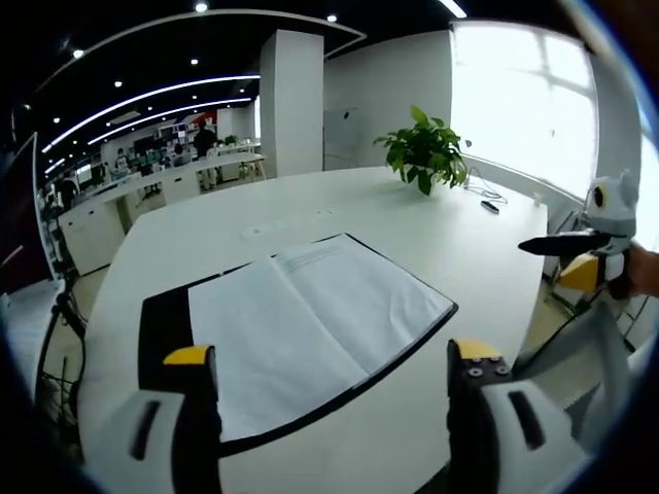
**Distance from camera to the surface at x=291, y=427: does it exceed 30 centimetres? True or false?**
false

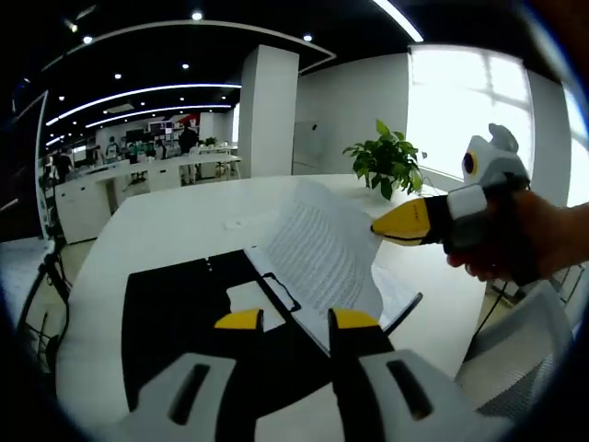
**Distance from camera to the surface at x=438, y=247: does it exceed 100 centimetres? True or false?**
false

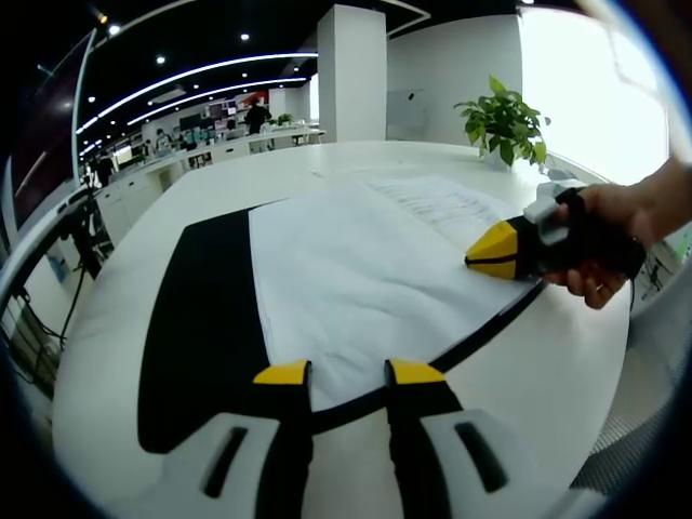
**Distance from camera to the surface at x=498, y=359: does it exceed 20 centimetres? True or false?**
false

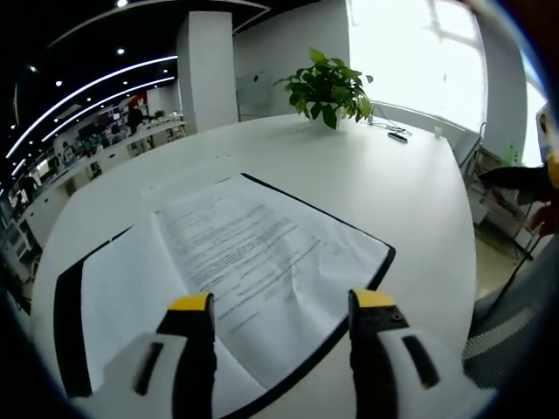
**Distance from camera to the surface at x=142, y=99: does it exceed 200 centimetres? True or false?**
true

